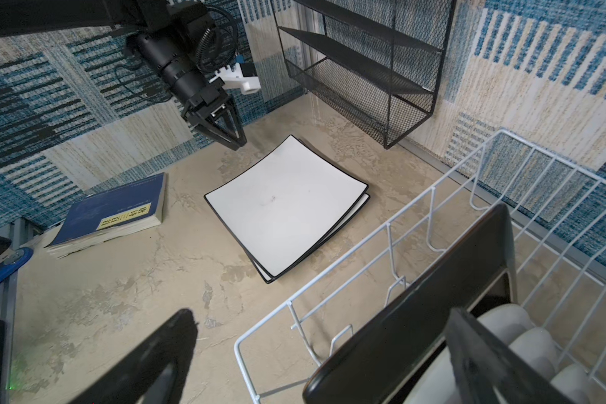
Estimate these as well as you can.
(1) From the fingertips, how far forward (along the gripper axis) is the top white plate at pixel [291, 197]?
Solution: ~35.3 cm
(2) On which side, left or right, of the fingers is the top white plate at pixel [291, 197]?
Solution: left
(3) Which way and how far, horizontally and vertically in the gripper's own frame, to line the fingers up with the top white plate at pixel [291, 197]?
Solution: 5.1 cm to the left, 15.6 cm down
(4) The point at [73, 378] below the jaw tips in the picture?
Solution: yes
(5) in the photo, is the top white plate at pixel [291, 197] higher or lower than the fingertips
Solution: higher
